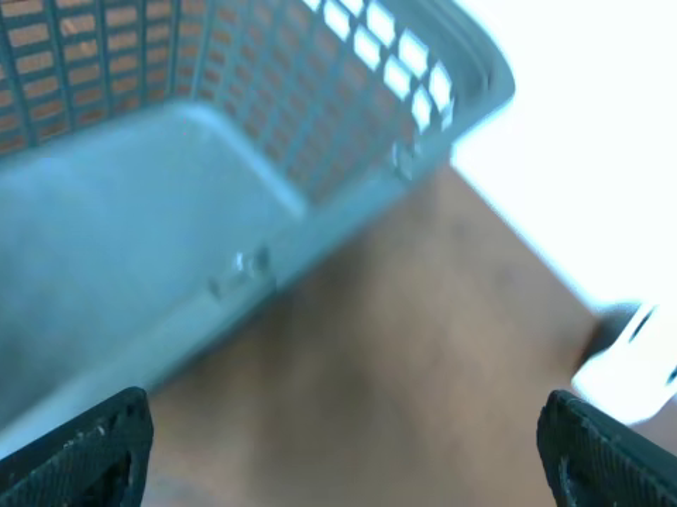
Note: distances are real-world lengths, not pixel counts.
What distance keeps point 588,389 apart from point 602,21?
41.6cm

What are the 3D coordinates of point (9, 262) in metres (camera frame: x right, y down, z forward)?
(-0.265, 0.007, 0.370)

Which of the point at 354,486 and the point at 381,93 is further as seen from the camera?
the point at 354,486

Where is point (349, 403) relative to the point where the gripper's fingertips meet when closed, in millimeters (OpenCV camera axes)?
(9, 111, 345)

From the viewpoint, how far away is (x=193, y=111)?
19.95 inches

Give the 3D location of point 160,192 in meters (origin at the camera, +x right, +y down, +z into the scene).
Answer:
(-0.176, -0.061, 0.455)

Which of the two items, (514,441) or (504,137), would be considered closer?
(514,441)

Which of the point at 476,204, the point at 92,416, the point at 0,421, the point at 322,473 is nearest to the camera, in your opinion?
the point at 92,416

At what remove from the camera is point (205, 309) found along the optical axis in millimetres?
147

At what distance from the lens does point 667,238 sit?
52.7 cm

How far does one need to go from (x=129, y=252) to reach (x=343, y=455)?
26.7 centimetres

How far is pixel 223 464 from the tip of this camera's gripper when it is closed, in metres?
0.325

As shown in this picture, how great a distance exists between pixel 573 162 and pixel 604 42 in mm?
137

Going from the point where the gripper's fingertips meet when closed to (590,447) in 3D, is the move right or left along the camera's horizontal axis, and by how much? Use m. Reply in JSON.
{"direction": "right", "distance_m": 0.041}

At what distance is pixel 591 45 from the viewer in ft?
1.574

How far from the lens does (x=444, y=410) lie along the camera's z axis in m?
0.476

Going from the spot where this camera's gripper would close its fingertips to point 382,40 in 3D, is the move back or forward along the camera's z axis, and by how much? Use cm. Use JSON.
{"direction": "forward", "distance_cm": 25.2}

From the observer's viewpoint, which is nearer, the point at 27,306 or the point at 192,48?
the point at 27,306

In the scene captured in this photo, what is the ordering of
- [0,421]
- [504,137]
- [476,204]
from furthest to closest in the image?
[476,204] → [504,137] → [0,421]

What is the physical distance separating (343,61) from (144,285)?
0.853 ft

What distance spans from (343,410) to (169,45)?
389 mm

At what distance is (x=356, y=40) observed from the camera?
0.366 meters

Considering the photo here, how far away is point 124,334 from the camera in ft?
1.257

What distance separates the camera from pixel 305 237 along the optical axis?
0.189 meters

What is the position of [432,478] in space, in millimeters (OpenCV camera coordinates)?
(90, 216, 436)

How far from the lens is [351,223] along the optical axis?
202mm

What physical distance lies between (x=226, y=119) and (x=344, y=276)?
219 millimetres
